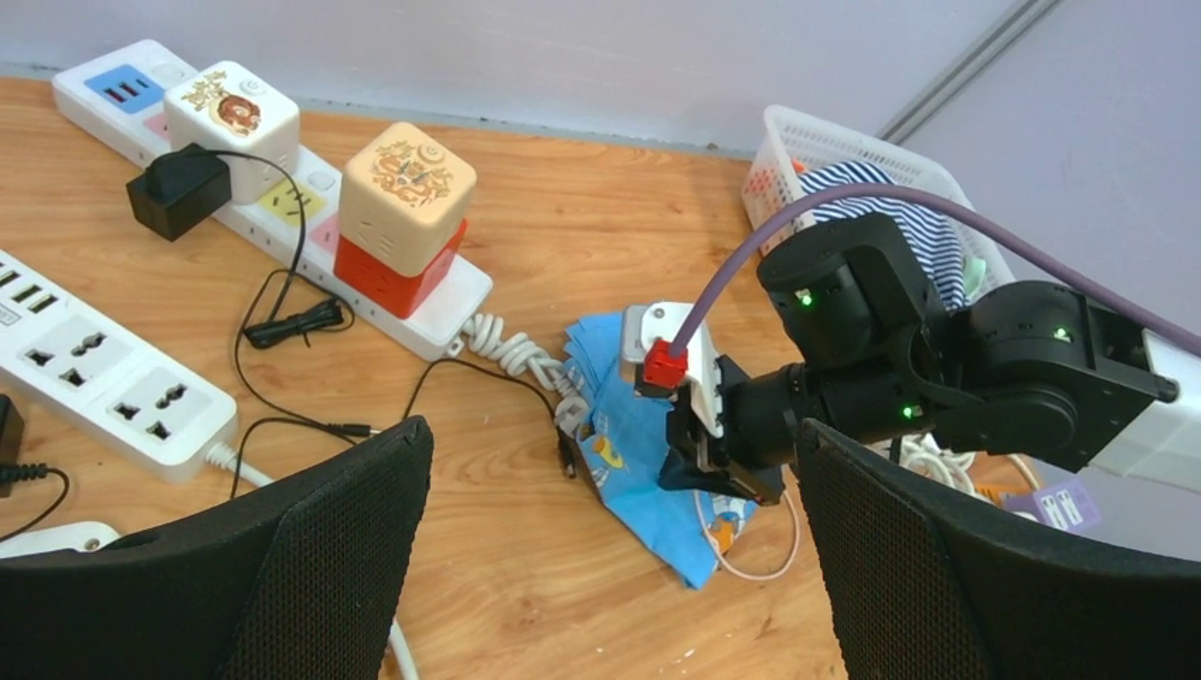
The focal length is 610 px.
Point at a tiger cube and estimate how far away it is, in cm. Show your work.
Location: (407, 180)
Endpoints: (365, 252), (438, 142)
Size in the image = sqrt((438 - 365)^2 + (252 - 142)^2) = 132 px
Actual size ≈ 7.6 cm
Distance = focal length * actual size / size in the image = 610 * 7.6 / 132 = 35.1 cm
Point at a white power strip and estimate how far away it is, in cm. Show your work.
Location: (77, 361)
Endpoints: (70, 421), (128, 331)
Size in the image = sqrt((128 - 70)^2 + (421 - 331)^2) = 107 px
Actual size ≈ 5.3 cm
Distance = focal length * actual size / size in the image = 610 * 5.3 / 107 = 30.2 cm
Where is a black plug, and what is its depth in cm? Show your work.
Location: (181, 190)
Endpoints: (138, 219), (219, 160)
Size in the image = sqrt((219 - 138)^2 + (219 - 160)^2) = 100 px
Actual size ≈ 5.8 cm
Distance = focal length * actual size / size in the image = 610 * 5.8 / 100 = 35.4 cm
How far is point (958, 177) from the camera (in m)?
0.858
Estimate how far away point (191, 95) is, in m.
0.359
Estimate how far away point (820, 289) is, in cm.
29.7
